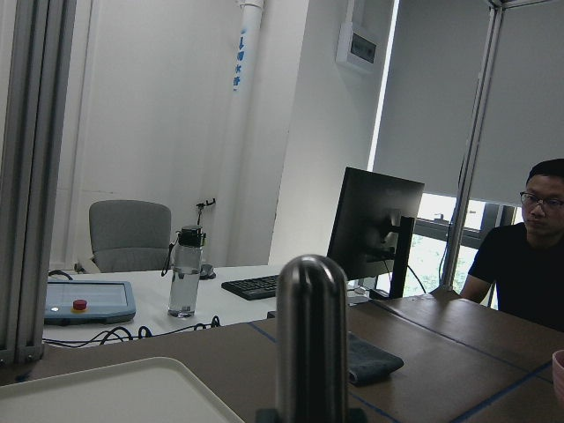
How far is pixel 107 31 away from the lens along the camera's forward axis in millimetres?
2372

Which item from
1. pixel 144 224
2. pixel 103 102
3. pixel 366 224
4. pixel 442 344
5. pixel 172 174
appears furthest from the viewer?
pixel 172 174

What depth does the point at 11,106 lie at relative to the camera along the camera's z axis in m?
0.49

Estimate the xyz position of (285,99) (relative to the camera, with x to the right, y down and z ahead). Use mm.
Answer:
(16, -696, 2486)

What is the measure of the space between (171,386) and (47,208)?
288 millimetres

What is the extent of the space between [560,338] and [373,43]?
2.25 meters

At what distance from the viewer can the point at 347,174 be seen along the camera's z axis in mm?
1069

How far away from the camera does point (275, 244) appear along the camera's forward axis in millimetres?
2551

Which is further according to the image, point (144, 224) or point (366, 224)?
point (144, 224)

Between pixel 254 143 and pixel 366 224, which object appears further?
pixel 254 143

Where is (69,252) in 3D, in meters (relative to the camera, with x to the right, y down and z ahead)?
(-1.263, 0.228, 2.426)

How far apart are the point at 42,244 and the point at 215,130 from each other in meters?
2.50

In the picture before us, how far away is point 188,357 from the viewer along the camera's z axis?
0.64 m

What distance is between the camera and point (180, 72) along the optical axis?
269.8 centimetres

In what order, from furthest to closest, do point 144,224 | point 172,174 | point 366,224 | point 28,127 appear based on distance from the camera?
point 172,174
point 144,224
point 366,224
point 28,127

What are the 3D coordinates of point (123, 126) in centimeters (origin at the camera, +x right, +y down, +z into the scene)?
(-97.6, -53.9, 252.4)

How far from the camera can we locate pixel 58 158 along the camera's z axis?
1.748 feet

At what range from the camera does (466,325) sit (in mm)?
1026

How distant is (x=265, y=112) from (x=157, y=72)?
734 millimetres

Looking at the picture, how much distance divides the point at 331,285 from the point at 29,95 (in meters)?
0.53

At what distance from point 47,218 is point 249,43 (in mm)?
2315

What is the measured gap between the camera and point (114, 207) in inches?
81.98

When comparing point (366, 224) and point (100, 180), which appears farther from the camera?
point (100, 180)
